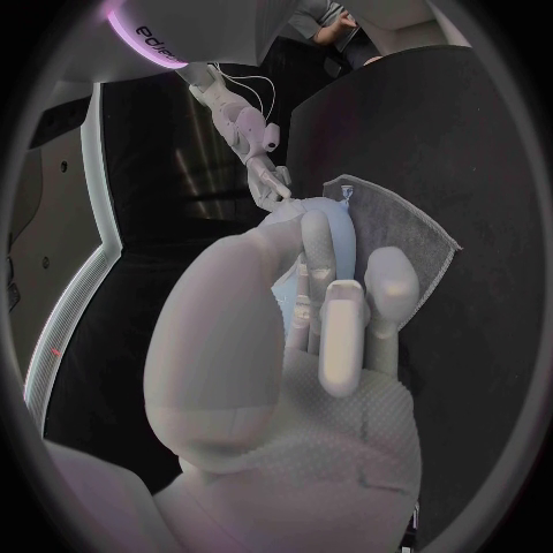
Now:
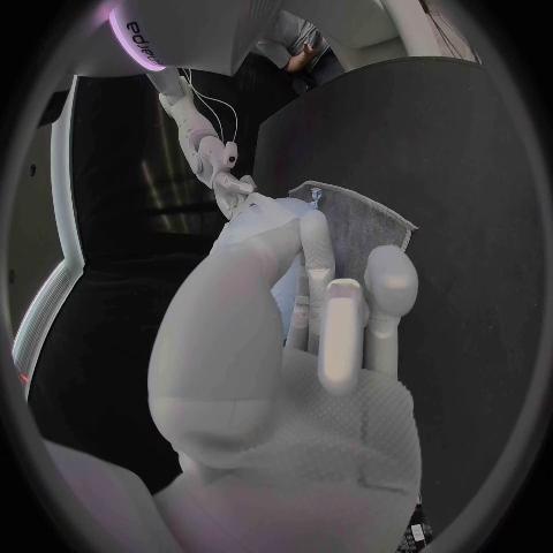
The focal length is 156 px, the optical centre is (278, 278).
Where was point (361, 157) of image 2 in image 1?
[402, 154]
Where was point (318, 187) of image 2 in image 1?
[352, 183]
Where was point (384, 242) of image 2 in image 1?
[422, 256]
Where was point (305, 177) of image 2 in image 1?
[342, 171]
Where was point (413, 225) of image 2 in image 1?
[456, 244]
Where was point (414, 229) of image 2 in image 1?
[457, 249]
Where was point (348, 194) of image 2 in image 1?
[388, 195]
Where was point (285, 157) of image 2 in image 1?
[320, 147]
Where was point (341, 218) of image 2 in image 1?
[379, 222]
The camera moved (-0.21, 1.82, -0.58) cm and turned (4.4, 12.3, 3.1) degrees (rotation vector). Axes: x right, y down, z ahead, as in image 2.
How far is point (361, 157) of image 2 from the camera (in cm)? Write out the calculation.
Match in image 1: (402, 154)
Lens distortion: too large to triangulate
Depth ≈ 17.6 cm
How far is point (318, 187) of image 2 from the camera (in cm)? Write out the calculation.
Match in image 1: (352, 183)
Lens distortion: too large to triangulate
Depth ≈ 24.3 cm
